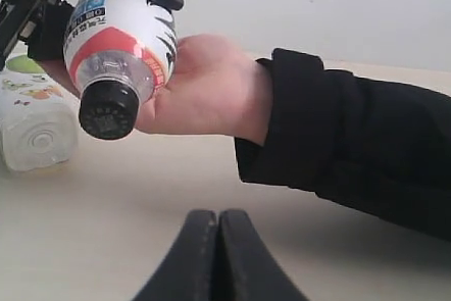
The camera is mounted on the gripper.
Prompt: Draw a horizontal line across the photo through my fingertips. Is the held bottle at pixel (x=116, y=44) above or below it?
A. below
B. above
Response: B.

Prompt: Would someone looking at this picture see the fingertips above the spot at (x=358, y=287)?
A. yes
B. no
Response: A.

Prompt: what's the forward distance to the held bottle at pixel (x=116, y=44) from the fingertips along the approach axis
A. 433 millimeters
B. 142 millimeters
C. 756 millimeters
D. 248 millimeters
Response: B.

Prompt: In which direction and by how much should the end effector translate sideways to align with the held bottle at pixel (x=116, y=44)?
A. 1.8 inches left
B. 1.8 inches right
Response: A.

